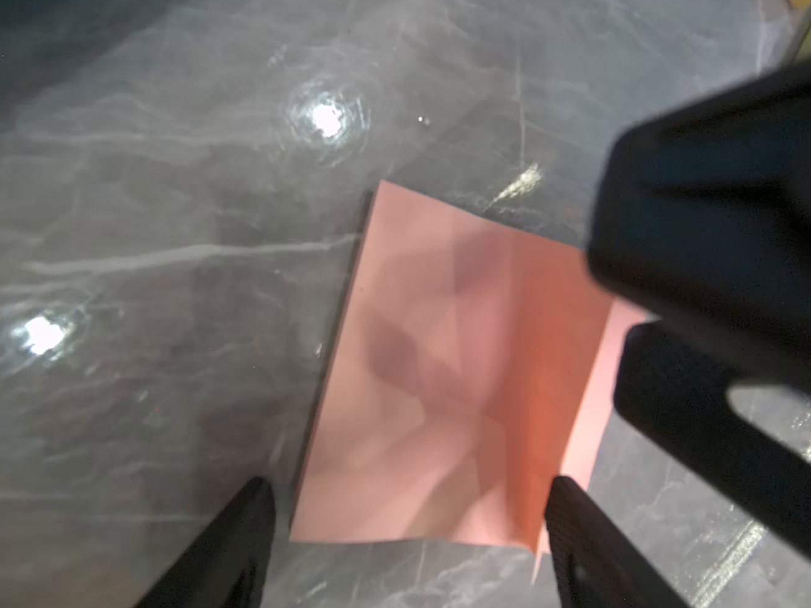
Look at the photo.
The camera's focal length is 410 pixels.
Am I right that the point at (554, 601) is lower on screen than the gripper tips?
Yes.
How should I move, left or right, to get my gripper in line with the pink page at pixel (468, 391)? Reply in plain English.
The lateral correction needed for the pink page at pixel (468, 391) is to the right.
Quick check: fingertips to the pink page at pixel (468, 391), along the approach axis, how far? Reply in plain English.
Along the gripper's pointing direction, the pink page at pixel (468, 391) lies ahead of the fingertips by 22 mm.
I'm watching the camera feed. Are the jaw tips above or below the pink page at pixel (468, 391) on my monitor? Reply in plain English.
In the photo, the jaw tips are below the pink page at pixel (468, 391).
